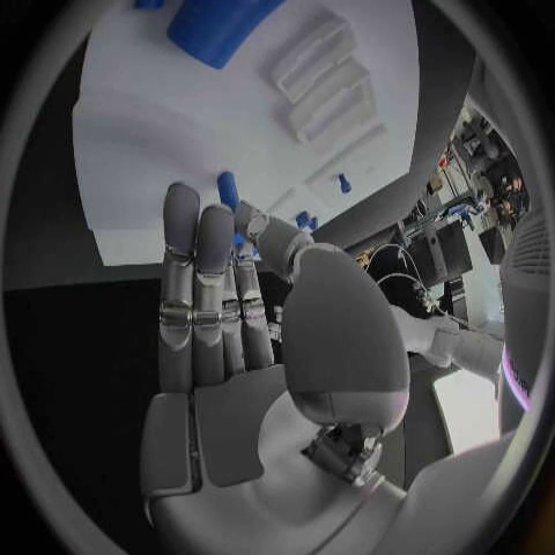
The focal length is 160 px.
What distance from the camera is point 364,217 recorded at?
1.277 feet

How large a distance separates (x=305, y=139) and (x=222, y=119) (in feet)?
0.26

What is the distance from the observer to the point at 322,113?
10.2 cm

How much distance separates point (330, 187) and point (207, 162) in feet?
0.56

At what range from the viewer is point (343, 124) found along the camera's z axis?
112mm

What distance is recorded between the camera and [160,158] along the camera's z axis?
9.2 cm

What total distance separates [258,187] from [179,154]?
0.09 metres

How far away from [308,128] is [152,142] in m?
0.13

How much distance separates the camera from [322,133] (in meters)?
0.12

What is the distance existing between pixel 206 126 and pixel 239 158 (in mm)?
43

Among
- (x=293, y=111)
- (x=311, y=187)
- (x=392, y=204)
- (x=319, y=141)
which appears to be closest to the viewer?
(x=293, y=111)

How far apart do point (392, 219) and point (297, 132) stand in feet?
1.90

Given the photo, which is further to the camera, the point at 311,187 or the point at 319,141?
the point at 311,187

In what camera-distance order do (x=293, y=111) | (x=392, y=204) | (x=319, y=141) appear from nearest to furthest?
1. (x=293, y=111)
2. (x=319, y=141)
3. (x=392, y=204)

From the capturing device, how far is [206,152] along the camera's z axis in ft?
0.35

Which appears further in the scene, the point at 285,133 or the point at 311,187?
the point at 311,187

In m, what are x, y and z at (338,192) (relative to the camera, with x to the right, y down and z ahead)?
(0.106, -0.110, 0.227)

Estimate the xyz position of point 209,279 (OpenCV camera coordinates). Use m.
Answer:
(-0.034, 0.001, 0.081)

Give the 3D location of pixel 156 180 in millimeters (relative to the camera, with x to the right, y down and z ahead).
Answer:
(-104, -69, 107)

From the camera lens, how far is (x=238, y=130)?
101 millimetres

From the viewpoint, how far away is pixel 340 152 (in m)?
0.15

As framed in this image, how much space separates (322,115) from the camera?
10.3cm

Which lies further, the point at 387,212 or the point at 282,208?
the point at 387,212
